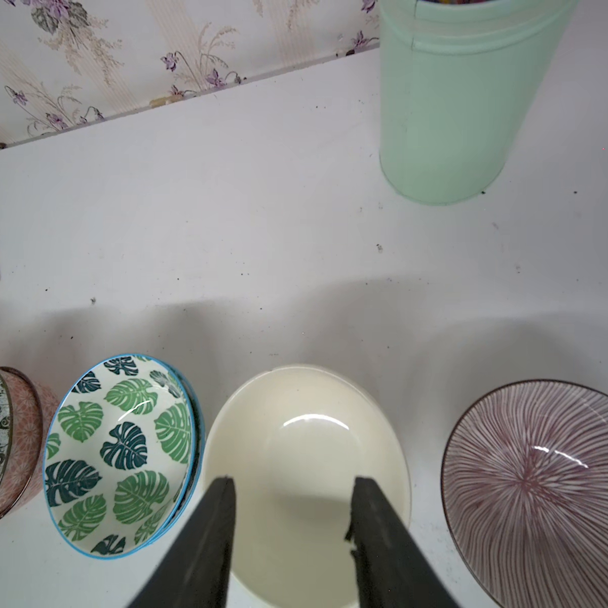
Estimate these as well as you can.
What about the green leaf bowl @ column 126, row 438, within 0.5 m of the jaw tips? yes
Should you shift left or right to be lined up with the purple striped bowl @ column 575, row 514? right
How far is the cream bowl @ column 301, row 433 from where the fingertips are (m)? A rough figure will do. 0.14 m
